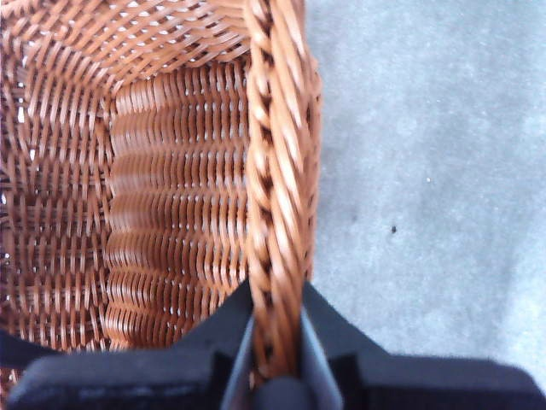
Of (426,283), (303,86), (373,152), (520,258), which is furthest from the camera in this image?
(373,152)

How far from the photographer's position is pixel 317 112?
120mm

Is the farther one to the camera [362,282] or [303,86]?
[362,282]

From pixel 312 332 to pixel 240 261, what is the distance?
0.089 m

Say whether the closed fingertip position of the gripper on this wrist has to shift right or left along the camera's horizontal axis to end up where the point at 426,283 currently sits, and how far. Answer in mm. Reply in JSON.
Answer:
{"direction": "right", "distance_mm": 79}

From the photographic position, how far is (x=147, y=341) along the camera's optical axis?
207mm

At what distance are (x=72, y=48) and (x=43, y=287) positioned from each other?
13.4 cm

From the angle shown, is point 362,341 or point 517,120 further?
point 517,120

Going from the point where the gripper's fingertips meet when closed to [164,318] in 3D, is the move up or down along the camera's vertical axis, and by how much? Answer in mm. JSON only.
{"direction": "down", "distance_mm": 33}

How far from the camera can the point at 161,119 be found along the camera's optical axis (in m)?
0.221

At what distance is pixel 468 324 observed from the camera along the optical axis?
19.4cm

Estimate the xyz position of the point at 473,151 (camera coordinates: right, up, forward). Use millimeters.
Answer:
(101, 27, 202)

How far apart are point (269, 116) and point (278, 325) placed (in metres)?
0.052

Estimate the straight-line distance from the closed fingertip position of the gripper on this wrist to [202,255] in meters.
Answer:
0.064

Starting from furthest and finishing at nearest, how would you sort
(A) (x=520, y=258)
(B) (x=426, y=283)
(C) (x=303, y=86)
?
(B) (x=426, y=283), (A) (x=520, y=258), (C) (x=303, y=86)

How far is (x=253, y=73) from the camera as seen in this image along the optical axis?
99mm

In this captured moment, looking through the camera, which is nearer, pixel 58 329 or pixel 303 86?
pixel 303 86

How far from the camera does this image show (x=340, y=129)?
0.798 feet

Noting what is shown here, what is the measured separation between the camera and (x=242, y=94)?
186 mm

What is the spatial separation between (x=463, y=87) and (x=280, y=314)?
0.175m

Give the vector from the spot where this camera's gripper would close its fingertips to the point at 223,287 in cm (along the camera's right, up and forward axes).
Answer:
(-2.6, -1.3, 4.4)

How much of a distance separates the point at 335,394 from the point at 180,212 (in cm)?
14.8

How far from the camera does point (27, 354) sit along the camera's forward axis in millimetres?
186

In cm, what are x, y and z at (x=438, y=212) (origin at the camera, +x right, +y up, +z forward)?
(8.5, -0.5, 20.7)

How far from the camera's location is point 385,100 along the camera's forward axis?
230mm

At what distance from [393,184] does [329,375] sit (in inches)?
6.45

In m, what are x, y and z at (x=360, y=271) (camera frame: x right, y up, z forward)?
(0.047, -0.040, 0.226)
